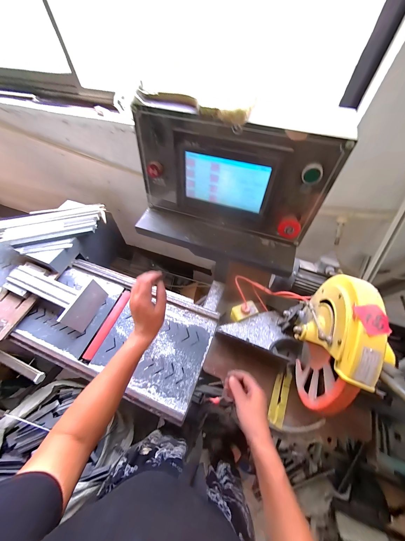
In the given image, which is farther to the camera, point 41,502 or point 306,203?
point 306,203

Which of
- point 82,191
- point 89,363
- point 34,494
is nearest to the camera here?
point 34,494

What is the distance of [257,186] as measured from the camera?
365 millimetres

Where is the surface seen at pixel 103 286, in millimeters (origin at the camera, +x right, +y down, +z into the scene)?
(-462, 75, 947)

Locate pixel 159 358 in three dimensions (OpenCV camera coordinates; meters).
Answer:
(-0.164, 0.339, 0.777)

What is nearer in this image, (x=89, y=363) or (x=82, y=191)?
(x=89, y=363)

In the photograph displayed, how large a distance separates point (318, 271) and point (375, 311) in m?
0.36

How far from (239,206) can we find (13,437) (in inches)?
41.92

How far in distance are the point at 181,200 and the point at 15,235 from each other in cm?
103.1

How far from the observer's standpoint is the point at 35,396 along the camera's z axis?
0.77 metres

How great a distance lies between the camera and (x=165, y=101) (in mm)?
332

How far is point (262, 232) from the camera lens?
0.43 meters

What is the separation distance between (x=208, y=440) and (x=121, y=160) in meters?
1.58

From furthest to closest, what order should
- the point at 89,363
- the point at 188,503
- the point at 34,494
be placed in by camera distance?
the point at 89,363 → the point at 188,503 → the point at 34,494

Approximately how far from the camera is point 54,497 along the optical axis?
24.3 cm

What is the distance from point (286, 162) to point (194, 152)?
0.511 ft

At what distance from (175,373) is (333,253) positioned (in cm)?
85.8

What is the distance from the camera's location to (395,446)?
3.882ft

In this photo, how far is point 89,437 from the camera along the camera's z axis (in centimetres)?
33.8

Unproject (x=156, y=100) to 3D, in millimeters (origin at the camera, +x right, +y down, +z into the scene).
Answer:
(-76, -283, 337)

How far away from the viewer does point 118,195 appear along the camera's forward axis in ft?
3.95

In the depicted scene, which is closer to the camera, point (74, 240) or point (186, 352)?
point (186, 352)

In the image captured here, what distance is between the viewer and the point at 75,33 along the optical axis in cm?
72.2
